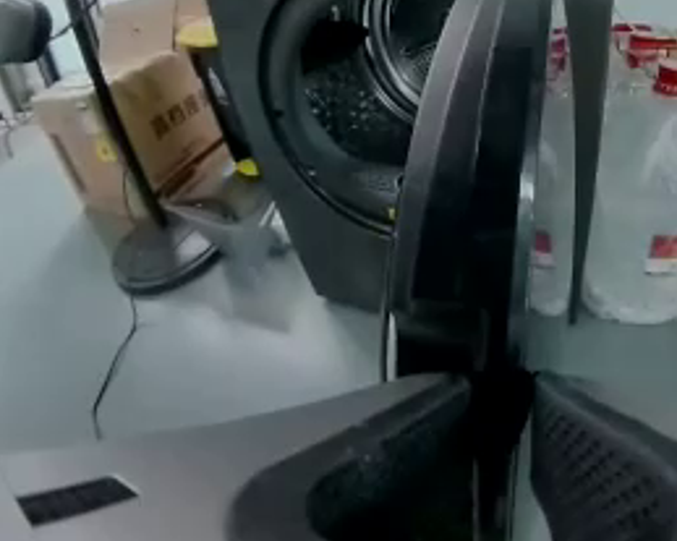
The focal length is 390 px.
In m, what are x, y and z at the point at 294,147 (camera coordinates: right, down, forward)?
(-0.086, -0.214, 0.715)

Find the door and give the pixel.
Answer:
(469, 186)

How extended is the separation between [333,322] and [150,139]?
0.983 m

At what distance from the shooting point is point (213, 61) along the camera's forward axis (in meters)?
1.214

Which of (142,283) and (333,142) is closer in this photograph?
(333,142)

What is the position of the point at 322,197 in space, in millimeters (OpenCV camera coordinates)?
(-32, -135, 765)

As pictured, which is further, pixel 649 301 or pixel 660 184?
pixel 649 301

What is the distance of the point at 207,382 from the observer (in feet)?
3.229

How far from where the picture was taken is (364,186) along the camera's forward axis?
2.406 ft

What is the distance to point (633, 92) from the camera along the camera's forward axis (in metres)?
0.470

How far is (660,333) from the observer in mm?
664

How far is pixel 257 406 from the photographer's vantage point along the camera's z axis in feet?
2.965

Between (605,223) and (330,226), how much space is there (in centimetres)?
52.3

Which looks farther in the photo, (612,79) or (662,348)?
(662,348)

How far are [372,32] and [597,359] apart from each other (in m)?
0.918

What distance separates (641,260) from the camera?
0.580 m

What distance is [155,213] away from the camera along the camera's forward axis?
1304mm

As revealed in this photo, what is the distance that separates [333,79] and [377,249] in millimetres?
347
